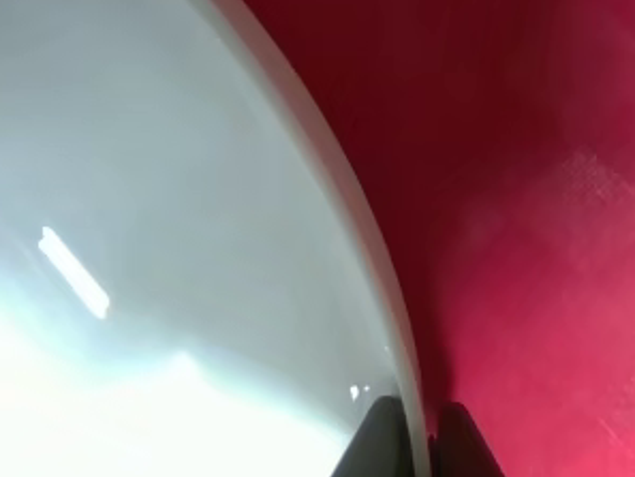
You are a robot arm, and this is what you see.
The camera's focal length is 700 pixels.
[request] Does point x=249, y=383 appear deeper in the image than point x=606, y=71?
[reply] yes
[request] If you measured straight from point x=625, y=129 to point x=155, y=426 with a ruler, what would you get?
[reply] That's roughly 8.7 cm.
[request] What distance separates point x=103, y=97 from point x=606, y=71?
[reply] About 6.3 cm apart.
[request] i need the depth for point x=37, y=362
[reply] About 12.3 cm.
[request] please estimate depth for point x=167, y=428
[reply] 11.9 cm, roughly.
[request] How far back from the lens is point x=155, y=426?
[reply] Close to 12.0 cm.
[request] What is the depth value of point x=103, y=97?
[reply] The depth is 9.4 cm.
[request] Give me the depth of point x=625, y=129.
[reply] It's roughly 7.4 cm from the lens.
